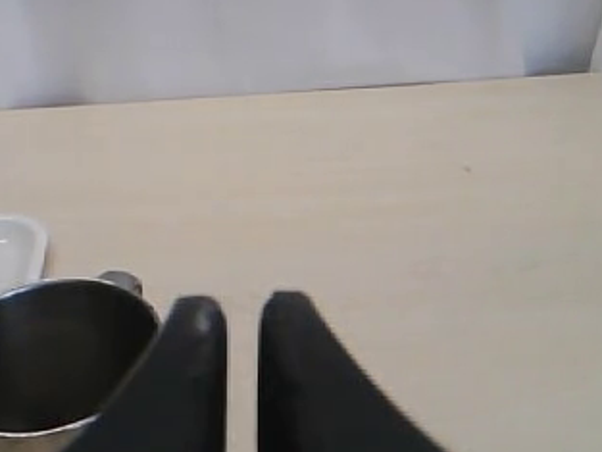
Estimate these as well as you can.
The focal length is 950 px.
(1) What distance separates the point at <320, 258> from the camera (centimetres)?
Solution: Around 54.2 centimetres.
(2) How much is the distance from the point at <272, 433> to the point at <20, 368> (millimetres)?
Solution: Around 308 millimetres.
